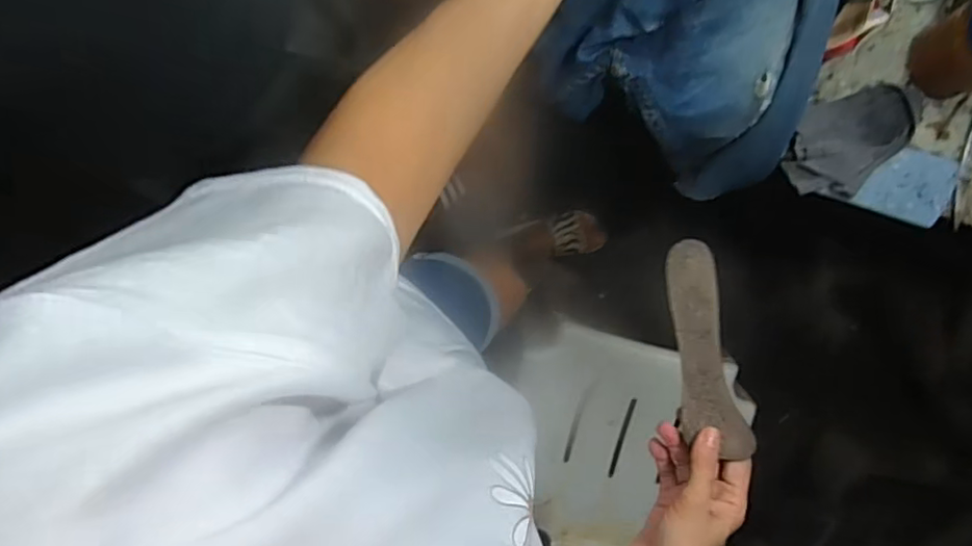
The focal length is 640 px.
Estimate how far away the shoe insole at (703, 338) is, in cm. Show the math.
Edge pixels: (680, 240), (730, 463)
Actual size ≈ 16.5 cm
Apparent size = √((730 - 680)² + (463 - 240)²) = 229 px
Distance = focal length · actual size / apparent size = 640 · 16.5 / 229 = 46.1 cm
